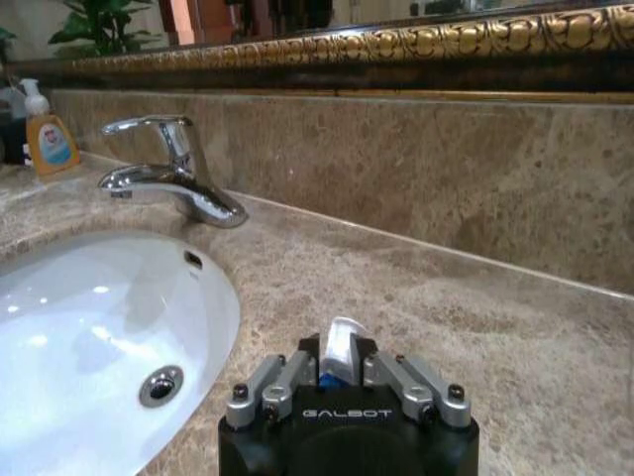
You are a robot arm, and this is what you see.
which one closer to camera, the blue label at pixel (341, 348) or point (462, 120)?
Answer:
Of the two, the blue label at pixel (341, 348) and point (462, 120), the one nearest the camera is the blue label at pixel (341, 348).
What is the true 3D distance from the blue label at pixel (341, 348) to point (462, 120)?
Answer:
As the crow flies, the blue label at pixel (341, 348) to point (462, 120) is 22 cm.
Tell me the distance between the camera and point (230, 74).
Answer:
The range from the camera to point (230, 74) is 48 cm.
